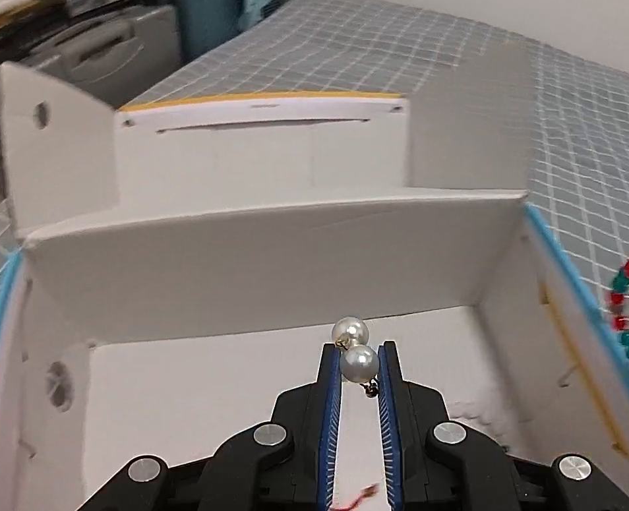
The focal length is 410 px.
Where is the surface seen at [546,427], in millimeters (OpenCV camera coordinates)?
(159, 121, 230)

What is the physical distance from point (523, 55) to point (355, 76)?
537 millimetres

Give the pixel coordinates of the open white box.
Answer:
(253, 256)

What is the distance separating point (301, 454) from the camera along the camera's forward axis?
73 mm

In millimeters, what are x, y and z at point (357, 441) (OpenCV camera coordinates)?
(26, 125, 251)

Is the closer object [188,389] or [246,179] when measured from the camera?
[188,389]

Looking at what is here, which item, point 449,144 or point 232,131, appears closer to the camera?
point 449,144

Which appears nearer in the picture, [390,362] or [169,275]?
[390,362]

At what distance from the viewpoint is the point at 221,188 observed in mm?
436

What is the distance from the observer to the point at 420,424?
7.9 centimetres

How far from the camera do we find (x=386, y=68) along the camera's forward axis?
0.772 metres

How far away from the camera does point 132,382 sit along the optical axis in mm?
273

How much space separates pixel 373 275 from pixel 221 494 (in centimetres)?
23.0

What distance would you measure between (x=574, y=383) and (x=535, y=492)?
7.45 inches

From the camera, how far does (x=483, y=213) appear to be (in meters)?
0.252

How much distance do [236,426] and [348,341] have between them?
0.171m

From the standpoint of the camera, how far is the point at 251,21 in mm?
930

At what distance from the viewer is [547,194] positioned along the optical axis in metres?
0.477
